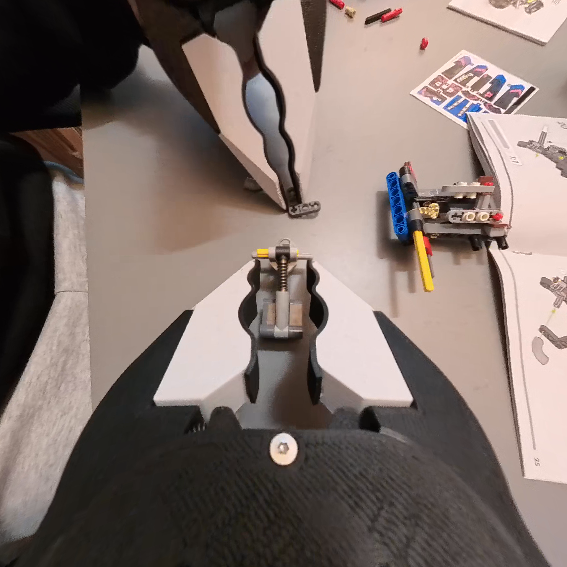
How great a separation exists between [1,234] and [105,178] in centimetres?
9.4

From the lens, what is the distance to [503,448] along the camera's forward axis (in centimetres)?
13.2

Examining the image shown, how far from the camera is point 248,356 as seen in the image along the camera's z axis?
0.07 metres

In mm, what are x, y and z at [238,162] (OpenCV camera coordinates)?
(-37, -100, 197)

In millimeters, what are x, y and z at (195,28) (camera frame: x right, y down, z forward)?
(-44, -128, 119)

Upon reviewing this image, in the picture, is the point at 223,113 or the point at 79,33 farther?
the point at 79,33

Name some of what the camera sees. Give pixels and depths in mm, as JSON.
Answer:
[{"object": "sticker sheet", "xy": [475, 88], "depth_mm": 217}, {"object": "grey shock absorber assembly", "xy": [281, 294], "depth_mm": 133}, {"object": "beam", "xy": [305, 208], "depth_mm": 177}]

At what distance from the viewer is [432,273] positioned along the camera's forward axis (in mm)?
154

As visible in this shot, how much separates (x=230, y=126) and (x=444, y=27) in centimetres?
28.0

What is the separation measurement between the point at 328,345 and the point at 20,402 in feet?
0.83

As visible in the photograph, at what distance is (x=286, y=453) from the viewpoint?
53mm

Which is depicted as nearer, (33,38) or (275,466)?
(275,466)

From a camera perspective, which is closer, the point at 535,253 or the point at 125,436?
the point at 125,436

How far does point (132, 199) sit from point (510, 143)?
0.980 ft

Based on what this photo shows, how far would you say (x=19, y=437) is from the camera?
0.600 feet

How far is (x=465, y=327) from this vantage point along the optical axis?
153 mm

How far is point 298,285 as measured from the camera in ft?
0.54

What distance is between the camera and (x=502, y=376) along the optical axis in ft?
0.47
